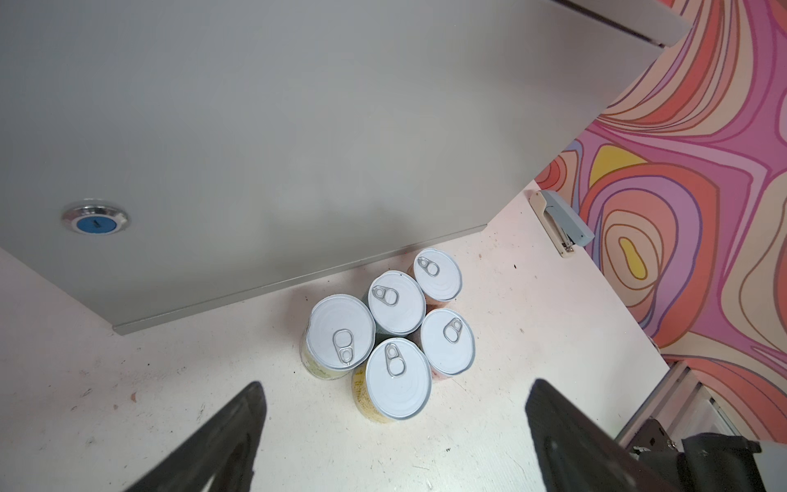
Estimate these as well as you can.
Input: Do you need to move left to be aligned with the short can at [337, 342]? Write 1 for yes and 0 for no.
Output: 1
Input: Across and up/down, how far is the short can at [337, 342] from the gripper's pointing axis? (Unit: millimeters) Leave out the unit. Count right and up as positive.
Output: (-58, -128)
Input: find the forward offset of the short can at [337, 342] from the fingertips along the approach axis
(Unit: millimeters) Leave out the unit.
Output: 151
